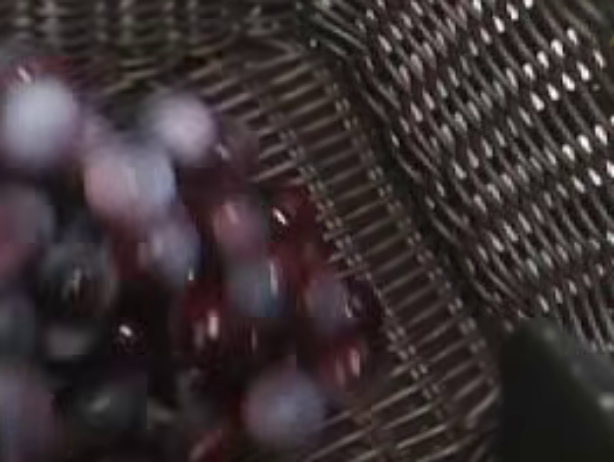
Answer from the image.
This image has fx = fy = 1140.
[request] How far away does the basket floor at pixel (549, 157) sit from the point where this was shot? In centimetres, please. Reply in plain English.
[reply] The distance between the lens and the basket floor at pixel (549, 157) is 30.4 centimeters.
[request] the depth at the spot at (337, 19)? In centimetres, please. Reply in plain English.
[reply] The camera sees the spot at (337, 19) at a depth of 34.6 centimeters.
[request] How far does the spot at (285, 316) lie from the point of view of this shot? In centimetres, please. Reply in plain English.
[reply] The spot at (285, 316) is at a depth of 30.5 centimeters.
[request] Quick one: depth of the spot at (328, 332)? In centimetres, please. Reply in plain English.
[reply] The z-distance from the camera to the spot at (328, 332) is 31.3 centimeters.
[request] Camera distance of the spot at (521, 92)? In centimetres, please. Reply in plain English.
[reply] The spot at (521, 92) appears at a camera distance of 30.4 centimeters.
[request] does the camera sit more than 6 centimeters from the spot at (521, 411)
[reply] Yes
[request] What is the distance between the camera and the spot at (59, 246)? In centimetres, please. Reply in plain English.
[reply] From the lens, the spot at (59, 246) is about 27.9 centimeters away.
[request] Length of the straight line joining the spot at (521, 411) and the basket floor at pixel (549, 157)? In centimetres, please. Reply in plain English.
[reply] The estimated distance from the basket floor at pixel (549, 157) to the spot at (521, 411) is 19.6 centimeters.
